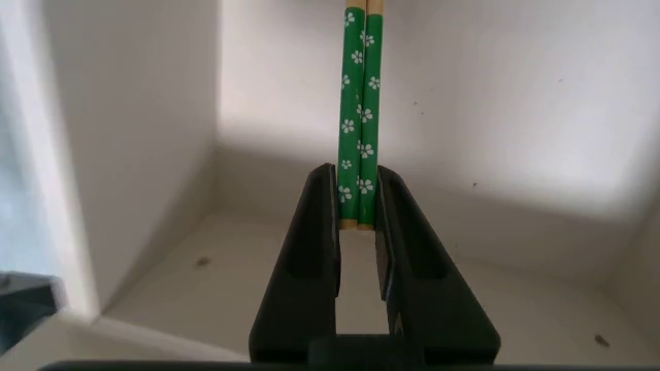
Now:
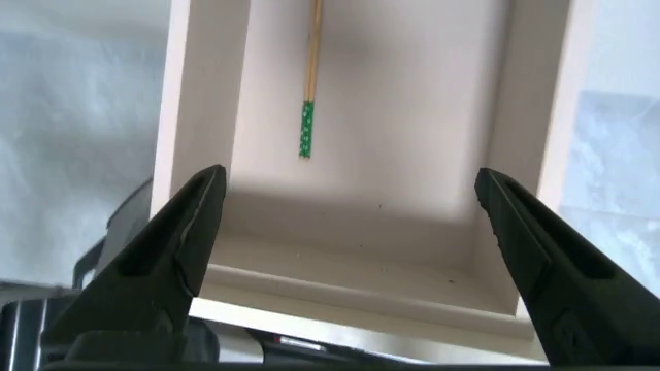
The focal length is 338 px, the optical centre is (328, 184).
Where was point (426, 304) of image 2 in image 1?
out of view
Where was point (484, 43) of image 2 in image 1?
out of view
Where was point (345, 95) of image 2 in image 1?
out of view
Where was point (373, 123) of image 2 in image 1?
[479, 36]
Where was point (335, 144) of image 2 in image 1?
[402, 76]
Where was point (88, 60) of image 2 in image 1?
out of view
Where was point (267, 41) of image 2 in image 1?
out of view
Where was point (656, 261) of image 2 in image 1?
out of view
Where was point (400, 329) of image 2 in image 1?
out of view
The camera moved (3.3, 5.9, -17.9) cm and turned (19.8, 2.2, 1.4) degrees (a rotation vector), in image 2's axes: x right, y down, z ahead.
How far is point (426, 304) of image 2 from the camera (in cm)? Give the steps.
In image 1: out of view, so can't triangulate
Estimated depth ≈ 29.8 cm
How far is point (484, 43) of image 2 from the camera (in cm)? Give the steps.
In image 1: out of view, so can't triangulate
Estimated depth ≈ 39.3 cm
